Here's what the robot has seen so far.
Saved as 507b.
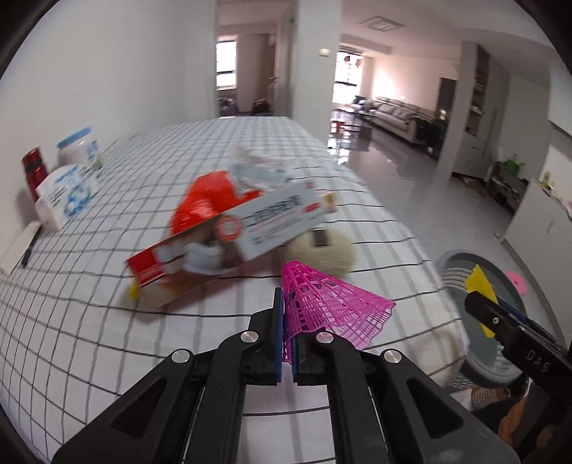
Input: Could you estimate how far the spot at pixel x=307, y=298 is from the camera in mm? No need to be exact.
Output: I'd say 114 millimetres.
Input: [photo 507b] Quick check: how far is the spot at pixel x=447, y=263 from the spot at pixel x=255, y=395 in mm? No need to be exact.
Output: My estimate is 374 millimetres.
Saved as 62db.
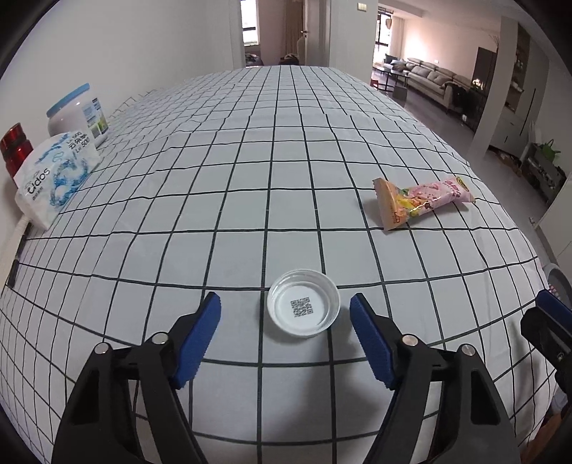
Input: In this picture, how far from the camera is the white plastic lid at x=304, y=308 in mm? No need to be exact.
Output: Approximately 124 millimetres.
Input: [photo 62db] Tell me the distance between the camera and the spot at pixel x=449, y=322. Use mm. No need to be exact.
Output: 112 millimetres, roughly.
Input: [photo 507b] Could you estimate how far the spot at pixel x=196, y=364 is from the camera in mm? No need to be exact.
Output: I'd say 64 millimetres.
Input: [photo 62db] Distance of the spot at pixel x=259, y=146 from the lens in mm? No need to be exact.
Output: The spot at pixel x=259, y=146 sits about 241 millimetres away.
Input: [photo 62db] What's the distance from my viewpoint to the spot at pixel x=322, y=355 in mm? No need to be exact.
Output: That's 108 millimetres.
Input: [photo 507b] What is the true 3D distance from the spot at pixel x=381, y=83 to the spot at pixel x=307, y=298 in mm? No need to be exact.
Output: Best guess: 7021 millimetres.
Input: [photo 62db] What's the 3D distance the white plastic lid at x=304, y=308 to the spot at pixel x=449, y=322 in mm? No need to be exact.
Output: Somewhere around 103 millimetres.
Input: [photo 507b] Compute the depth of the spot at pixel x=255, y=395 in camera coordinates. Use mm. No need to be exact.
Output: 140 millimetres, roughly.
